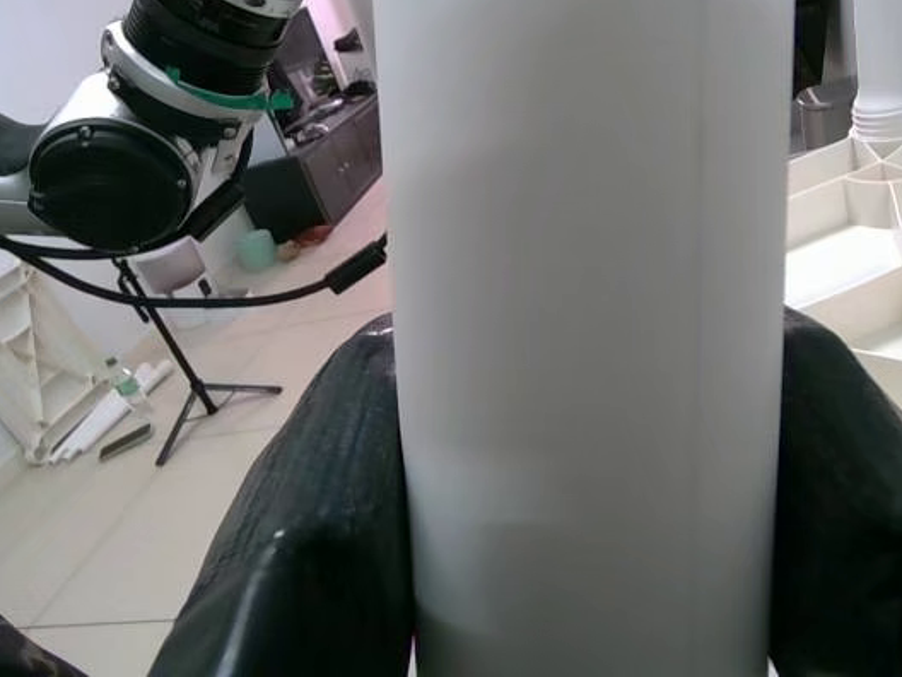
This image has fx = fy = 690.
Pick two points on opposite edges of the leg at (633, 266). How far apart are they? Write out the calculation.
Physical size ≈ 3.5 cm
Edges: (392, 266), (783, 266)
Apparent size = 783 - 392 = 391 px
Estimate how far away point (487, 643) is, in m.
0.06
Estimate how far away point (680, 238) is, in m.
0.06
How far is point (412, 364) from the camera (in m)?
0.06
